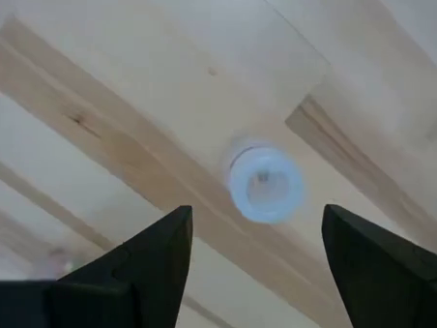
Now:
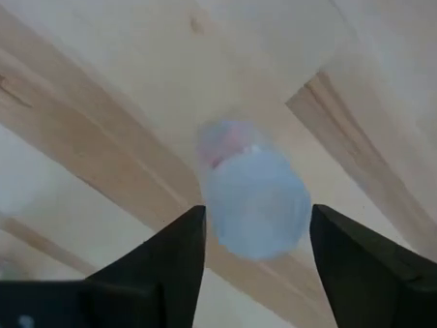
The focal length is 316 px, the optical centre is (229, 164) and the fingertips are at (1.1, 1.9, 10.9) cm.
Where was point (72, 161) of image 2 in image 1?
[129, 176]
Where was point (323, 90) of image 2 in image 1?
[312, 109]
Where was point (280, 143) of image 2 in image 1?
[285, 154]
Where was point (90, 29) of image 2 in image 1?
[140, 81]
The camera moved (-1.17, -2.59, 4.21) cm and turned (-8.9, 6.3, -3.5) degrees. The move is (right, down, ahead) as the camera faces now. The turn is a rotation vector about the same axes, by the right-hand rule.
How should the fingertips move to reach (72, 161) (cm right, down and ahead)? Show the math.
Same point in image 1: (129, 176)
Lens distortion: small
Corrected for the turn = (129, 176) rotated by (8.9, -6.3, 3.5) degrees = (89, 119)
Parallax in y = 119 - 161 = -42 px
Pixels from centre = 119 - 164 = -45 px
Depth = (focal length × move down - pixels from centre × move ahead) / parallax = (316 × (-2.59) - (-45) × 4.21) / (-42) = (-818.44 - (-189.45)) / (-42) = -628.99 / (-42) = 15.0 cm
Right of the camera = (x - centre x) × depth / focal length = (72 - 229) × 15.0 / 316 = -7.5 cm
Down from the camera = (y - centre y) × depth / focal length = (161 - 164) × 15.0 / 316 = -0.1 cm
From the fingertips = (right, down, depth) - fingertips = (-7.5, -0.1, 15.0) - (1.1, 1.9, 10.9) = (-8.6, -2.0, 4.1) cm
Between the fingers? no
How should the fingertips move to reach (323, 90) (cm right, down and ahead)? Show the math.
Same point in image 1: (312, 109)
Lens distortion: small
Corrected for the turn = (312, 109) rotated by (8.9, -6.3, 3.5) degrees = (283, 63)
Parallax in x = 283 - 323 = -40 px
Pixels from centre = 283 - 229 = 54 px
Depth = (focal length × move right - pixels from centre × move ahead) / parallax = (316 × (-1.17) - 54 × 4.21) / (-40) = (-369.72 - 227.34) / (-40) = -597.06 / (-40) = 14.9 cm
Right of the camera = (x - centre x) × depth / focal length = (323 - 229) × 14.9 / 316 = 4.4 cm
Down from the camera = (y - centre y) × depth / focal length = (90 - 164) × 14.9 / 316 = -3.5 cm
From the fingertips = (right, down, depth) - fingertips = (4.4, -3.5, 14.9) - (1.1, 1.9, 10.9) = (3.3, -5.4, 4.0) cm
Between the fingers? no
